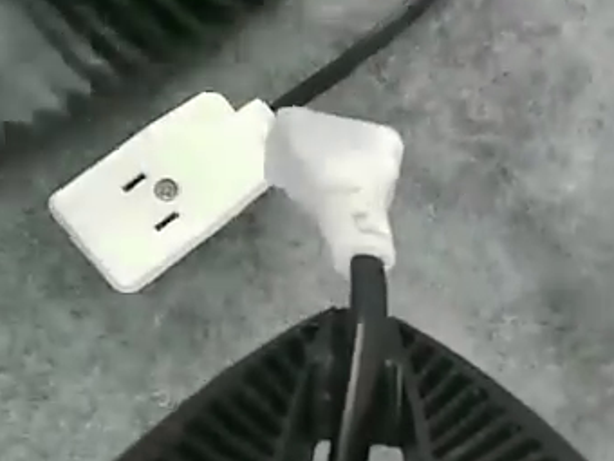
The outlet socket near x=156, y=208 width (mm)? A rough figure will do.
About 30 mm.
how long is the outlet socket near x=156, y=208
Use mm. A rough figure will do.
About 56 mm.
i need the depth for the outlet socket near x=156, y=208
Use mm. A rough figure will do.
About 195 mm.
